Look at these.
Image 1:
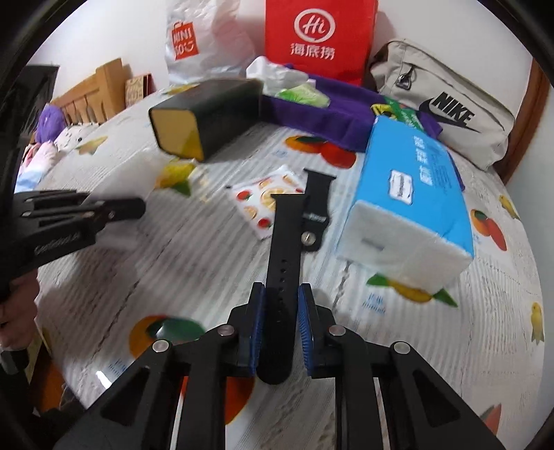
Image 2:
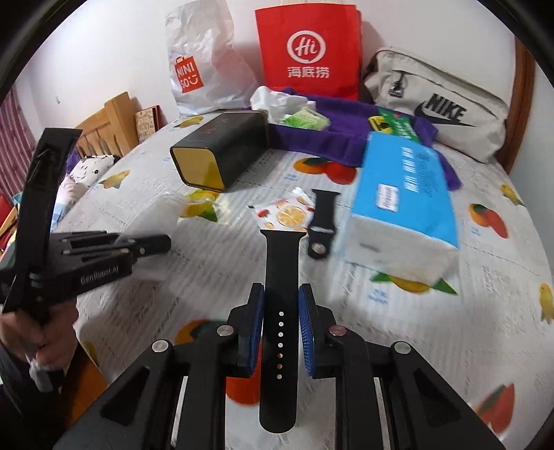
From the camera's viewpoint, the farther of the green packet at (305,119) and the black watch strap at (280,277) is the green packet.
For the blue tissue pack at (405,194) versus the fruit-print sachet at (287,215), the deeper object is the fruit-print sachet.
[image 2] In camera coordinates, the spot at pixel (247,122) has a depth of 24.4 cm.
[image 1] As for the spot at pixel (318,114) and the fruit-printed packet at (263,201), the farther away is the spot at pixel (318,114).
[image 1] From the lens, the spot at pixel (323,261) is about 14.4 cm away.
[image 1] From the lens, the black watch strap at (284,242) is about 14.6 cm away.
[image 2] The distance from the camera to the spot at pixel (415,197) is 13.6 cm.
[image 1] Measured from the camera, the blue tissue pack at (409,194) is 10.6 cm away.
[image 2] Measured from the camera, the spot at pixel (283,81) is 41.6 cm away.
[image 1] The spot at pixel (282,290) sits 12.6 cm from the camera.
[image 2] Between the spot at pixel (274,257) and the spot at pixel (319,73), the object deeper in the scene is the spot at pixel (319,73).
